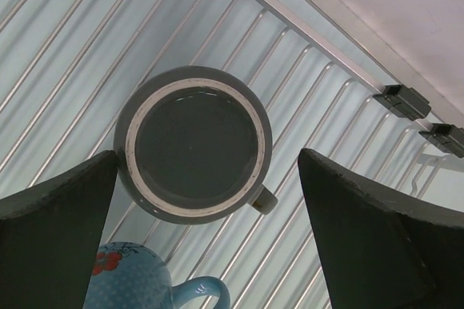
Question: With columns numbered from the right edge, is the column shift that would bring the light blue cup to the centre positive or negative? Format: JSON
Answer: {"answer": "negative"}

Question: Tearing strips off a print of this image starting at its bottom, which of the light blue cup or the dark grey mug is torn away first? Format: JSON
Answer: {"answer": "the light blue cup"}

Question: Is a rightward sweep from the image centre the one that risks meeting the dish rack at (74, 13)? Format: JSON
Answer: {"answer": "no"}

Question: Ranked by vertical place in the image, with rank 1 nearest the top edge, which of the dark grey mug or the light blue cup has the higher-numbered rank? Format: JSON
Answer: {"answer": "the light blue cup"}

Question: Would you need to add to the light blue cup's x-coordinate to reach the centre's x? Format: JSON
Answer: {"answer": "yes"}

